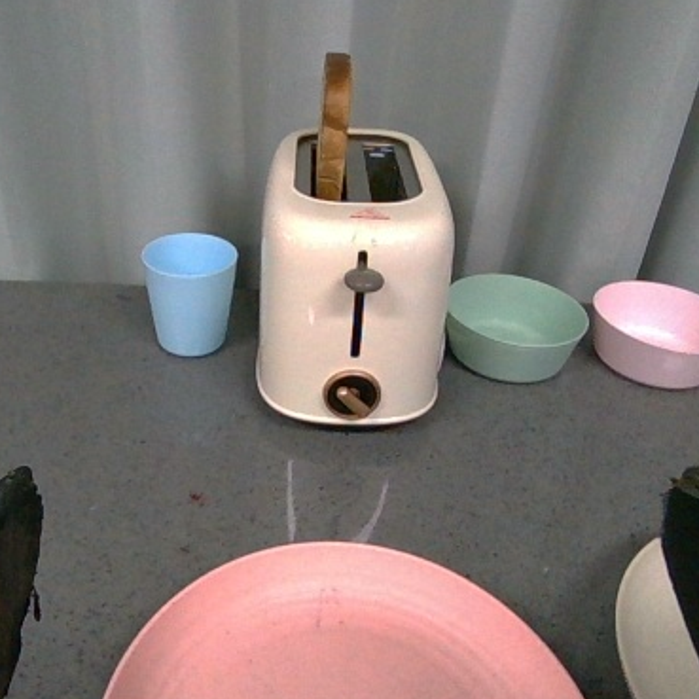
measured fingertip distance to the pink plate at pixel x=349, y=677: 13.0 inches
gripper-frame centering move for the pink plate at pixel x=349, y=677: right: 1.0 inches, down: 11.0 inches
